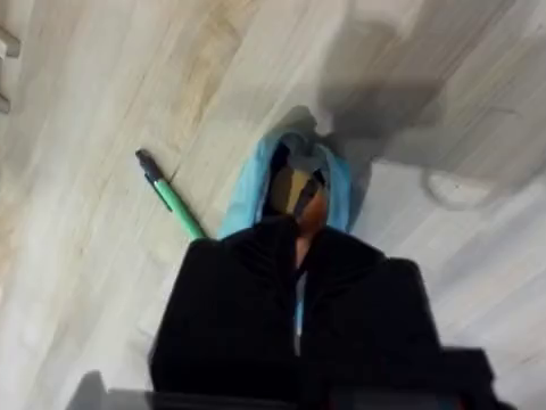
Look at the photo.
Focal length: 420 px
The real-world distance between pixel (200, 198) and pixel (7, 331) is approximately 45.8 centimetres.
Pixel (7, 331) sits 64.2 centimetres from the camera.
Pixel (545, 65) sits 24.4 centimetres from the camera.
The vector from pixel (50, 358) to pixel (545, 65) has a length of 70.4 centimetres.
